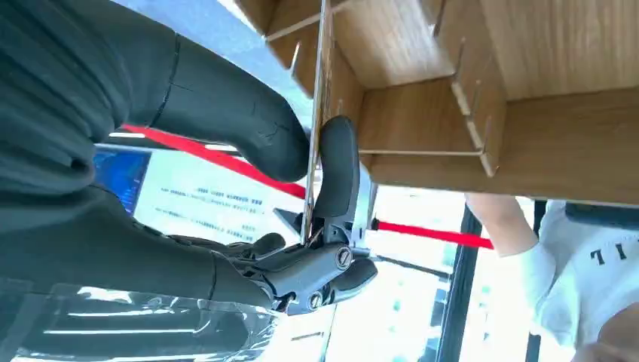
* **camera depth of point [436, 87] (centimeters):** 22.0
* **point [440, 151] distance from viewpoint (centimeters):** 20.4
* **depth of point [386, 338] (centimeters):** 351.9
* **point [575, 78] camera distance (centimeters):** 17.9
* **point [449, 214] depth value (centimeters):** 346.4
